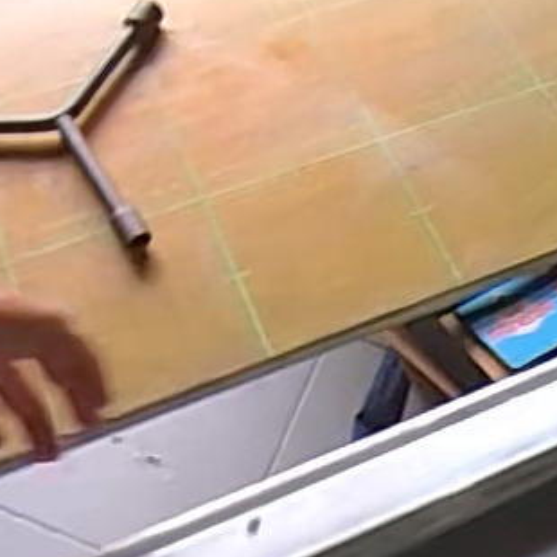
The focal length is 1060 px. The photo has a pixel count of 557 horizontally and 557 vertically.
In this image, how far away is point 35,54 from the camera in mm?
602

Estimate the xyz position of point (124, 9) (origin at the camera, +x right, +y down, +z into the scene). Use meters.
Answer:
(-0.090, -0.157, 0.612)

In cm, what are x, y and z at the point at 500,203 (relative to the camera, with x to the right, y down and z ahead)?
(11.6, -3.9, 54.7)

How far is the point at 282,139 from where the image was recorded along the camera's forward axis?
1.884 feet

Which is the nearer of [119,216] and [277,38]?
[119,216]

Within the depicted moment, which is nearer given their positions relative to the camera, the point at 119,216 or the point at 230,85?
the point at 119,216

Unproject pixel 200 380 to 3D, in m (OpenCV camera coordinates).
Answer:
(-0.036, 0.046, 0.504)

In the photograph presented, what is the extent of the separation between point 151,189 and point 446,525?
0.737ft

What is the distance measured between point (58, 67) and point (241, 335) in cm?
20.0

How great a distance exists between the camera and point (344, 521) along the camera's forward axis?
1.449 feet

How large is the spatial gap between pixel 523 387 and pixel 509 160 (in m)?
0.146

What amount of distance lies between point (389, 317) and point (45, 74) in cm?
23.9

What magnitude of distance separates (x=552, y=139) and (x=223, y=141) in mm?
180

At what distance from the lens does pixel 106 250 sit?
0.542 m

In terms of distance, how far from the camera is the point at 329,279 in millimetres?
529

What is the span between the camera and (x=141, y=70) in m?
0.598

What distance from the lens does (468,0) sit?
61.8cm

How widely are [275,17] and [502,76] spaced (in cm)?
13.9

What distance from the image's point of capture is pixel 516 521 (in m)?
0.477

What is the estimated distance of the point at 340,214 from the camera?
0.550 metres
